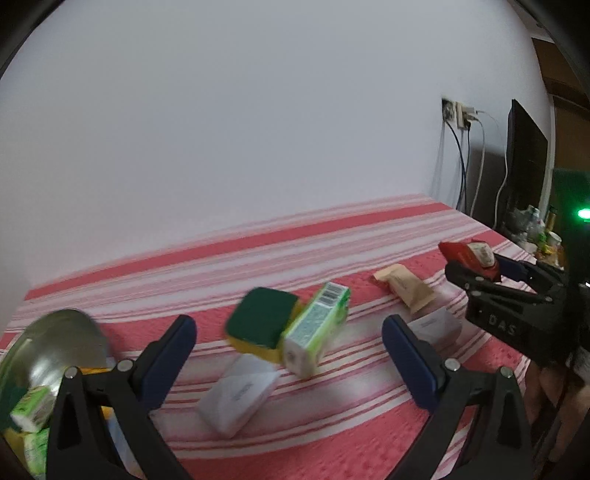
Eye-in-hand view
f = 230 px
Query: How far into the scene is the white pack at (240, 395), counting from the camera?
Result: Approximately 141 mm.
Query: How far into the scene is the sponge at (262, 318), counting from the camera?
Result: Approximately 208 mm.
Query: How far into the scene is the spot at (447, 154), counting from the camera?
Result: Approximately 585 mm.
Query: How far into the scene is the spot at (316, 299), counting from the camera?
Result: Approximately 185 mm.
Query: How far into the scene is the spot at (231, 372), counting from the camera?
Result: Approximately 159 mm.
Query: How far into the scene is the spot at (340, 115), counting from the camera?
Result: Approximately 414 mm.
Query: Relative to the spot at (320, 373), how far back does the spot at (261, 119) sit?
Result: Approximately 193 mm.
